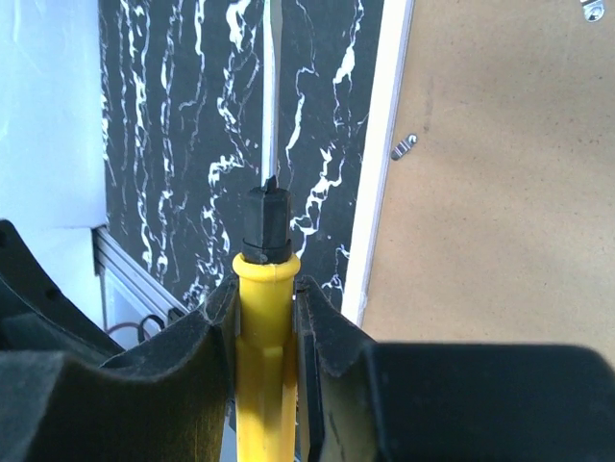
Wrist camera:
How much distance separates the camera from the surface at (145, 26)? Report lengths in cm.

45.5 centimeters from the camera.

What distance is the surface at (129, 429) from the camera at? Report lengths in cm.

I'd say 5.0 centimeters.

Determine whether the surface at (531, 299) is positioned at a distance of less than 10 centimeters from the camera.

nope

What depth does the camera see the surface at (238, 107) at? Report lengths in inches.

The surface at (238, 107) sits about 15.5 inches away.

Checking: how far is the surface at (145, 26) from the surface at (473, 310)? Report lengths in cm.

It comes to 43.9 centimeters.

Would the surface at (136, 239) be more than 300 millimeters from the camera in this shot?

yep

